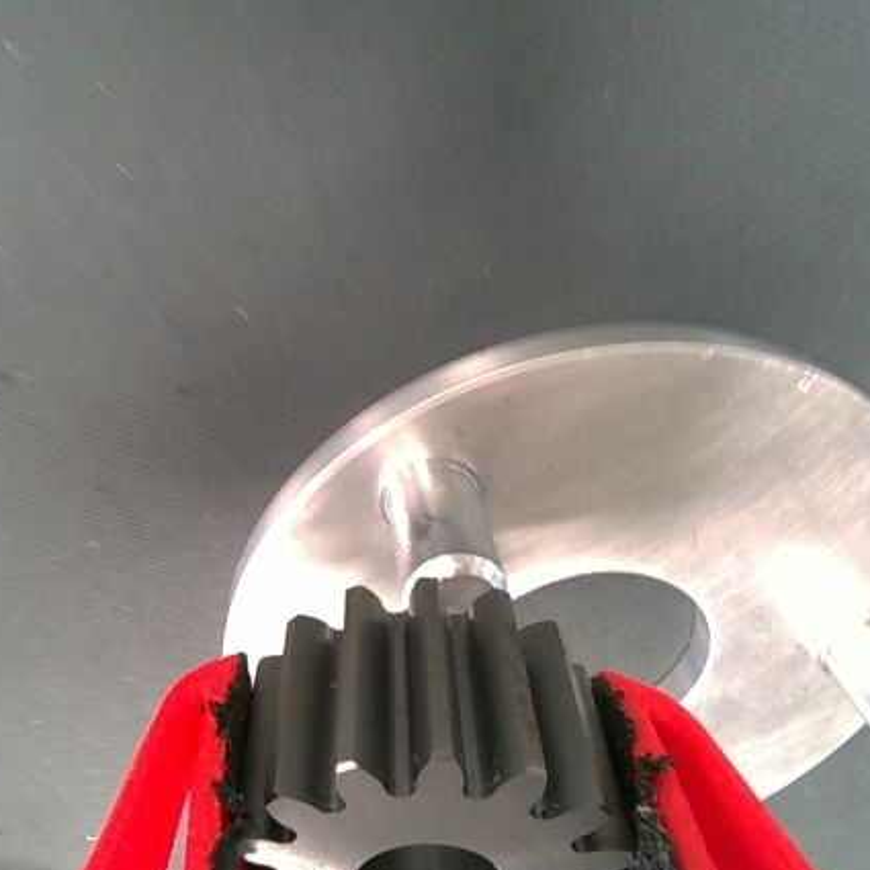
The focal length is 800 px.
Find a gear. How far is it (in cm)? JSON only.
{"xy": [437, 817], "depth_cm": 7.7}
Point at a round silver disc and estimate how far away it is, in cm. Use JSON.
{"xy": [694, 459], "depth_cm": 12.5}
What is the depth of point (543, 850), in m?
0.08
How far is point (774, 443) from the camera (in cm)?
12.4
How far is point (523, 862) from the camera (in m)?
0.08
